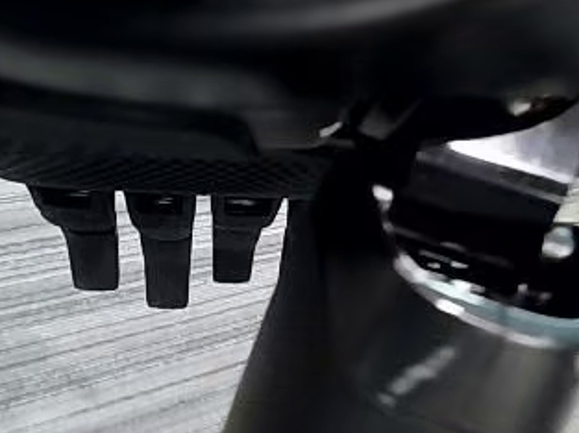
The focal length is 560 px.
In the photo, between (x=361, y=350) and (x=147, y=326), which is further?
(x=147, y=326)

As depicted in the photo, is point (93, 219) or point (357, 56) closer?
point (357, 56)

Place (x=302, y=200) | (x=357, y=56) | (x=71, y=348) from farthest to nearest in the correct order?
1. (x=71, y=348)
2. (x=302, y=200)
3. (x=357, y=56)

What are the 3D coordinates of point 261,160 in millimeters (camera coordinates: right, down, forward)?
(-4, -7, 78)

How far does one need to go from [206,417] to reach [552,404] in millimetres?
556

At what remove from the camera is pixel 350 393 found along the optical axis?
7.2cm

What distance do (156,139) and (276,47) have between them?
0.84 inches

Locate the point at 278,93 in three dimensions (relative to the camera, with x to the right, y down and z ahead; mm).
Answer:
(-1, -13, 61)

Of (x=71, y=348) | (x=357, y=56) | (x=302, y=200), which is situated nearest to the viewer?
(x=357, y=56)

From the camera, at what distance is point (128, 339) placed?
56.3 centimetres

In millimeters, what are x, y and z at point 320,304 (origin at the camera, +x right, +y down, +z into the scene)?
(4, 12, 75)

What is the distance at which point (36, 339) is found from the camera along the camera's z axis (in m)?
0.528

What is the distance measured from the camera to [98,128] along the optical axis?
66mm

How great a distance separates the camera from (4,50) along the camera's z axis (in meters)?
0.054

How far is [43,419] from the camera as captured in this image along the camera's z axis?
1.700 feet

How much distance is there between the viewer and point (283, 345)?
82 mm

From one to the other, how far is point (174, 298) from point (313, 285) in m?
0.101

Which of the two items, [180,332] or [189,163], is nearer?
[189,163]

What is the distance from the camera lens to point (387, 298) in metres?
0.069

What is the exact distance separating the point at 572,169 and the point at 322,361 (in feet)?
0.134

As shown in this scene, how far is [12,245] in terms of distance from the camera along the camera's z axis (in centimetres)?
53.7

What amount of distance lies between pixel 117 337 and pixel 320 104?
54.5 centimetres
